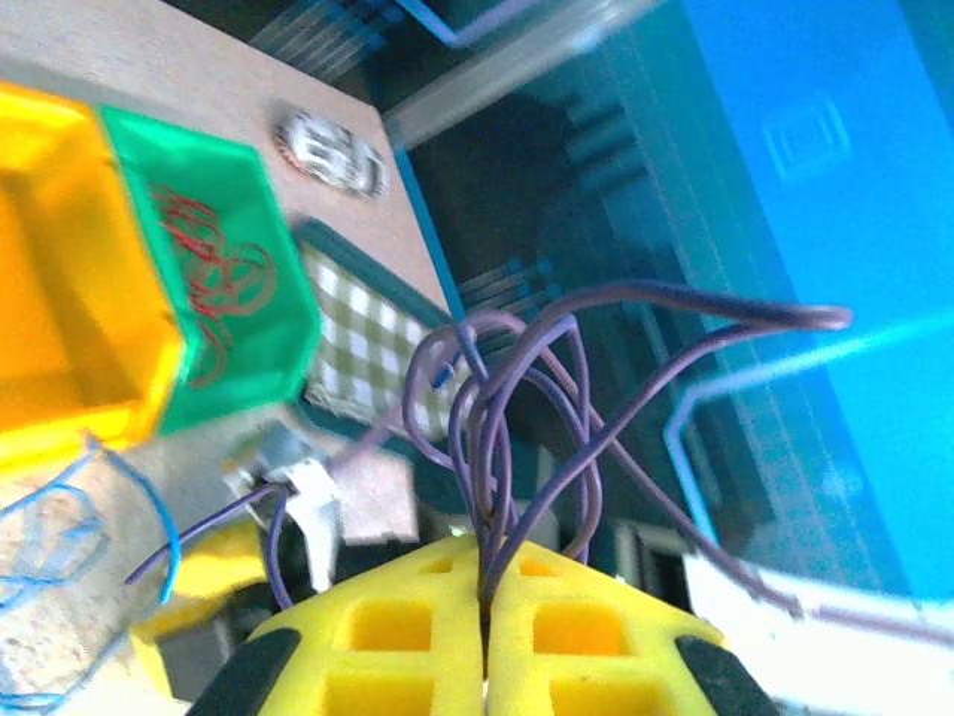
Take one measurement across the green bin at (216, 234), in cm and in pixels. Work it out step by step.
Real size ≈ 18.2 cm
Edges: (194, 131), (246, 408)
Size in pixels = √((246 − 194)² + (408 − 131)²) = 282 px
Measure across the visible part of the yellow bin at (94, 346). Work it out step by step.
Real size ≈ 17.0 cm
Edges: (91, 111), (91, 431)
Size in pixels = 431 − 111 = 320 px
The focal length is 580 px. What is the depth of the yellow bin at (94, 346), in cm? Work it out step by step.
Depth = focal length × real size ÷ size in pixels = 580 × 17.0 ÷ 320 = 30.8 cm
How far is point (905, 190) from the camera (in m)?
0.632
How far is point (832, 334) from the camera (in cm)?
67.6
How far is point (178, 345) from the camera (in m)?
0.307
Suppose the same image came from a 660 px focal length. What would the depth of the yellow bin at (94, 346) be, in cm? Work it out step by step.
Depth = focal length × real size ÷ size in pixels = 660 × 17.0 ÷ 320 = 35.1 cm
